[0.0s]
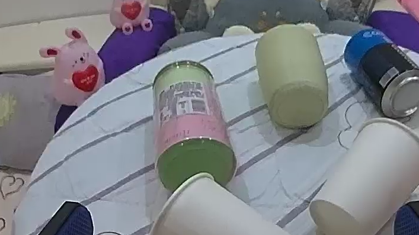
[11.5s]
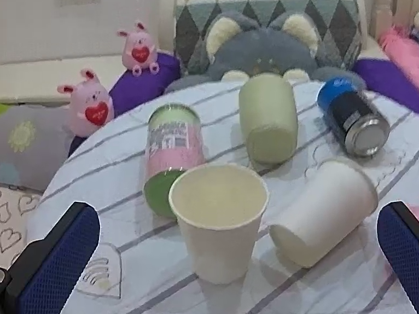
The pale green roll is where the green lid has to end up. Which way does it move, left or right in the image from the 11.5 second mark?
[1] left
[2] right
[2]
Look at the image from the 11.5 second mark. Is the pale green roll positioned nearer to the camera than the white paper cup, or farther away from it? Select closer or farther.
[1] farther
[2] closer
[1]
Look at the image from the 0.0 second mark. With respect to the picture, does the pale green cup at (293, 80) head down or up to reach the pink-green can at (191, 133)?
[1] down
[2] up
[1]
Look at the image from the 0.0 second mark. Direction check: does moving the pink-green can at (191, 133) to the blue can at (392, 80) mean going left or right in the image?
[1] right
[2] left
[1]
